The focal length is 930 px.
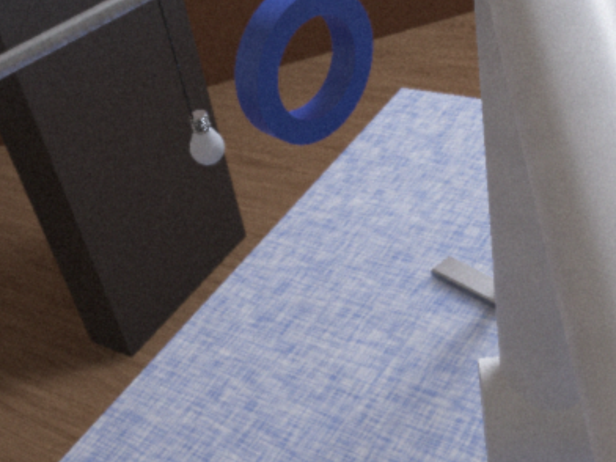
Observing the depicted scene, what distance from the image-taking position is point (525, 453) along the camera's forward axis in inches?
23.85

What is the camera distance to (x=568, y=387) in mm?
592

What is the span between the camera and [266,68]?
2.074 feet

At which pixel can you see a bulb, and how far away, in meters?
[205, 140], 0.612 meters

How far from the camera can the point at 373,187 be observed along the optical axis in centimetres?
116.0

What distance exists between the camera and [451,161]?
117.7 cm

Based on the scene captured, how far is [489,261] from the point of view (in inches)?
40.06
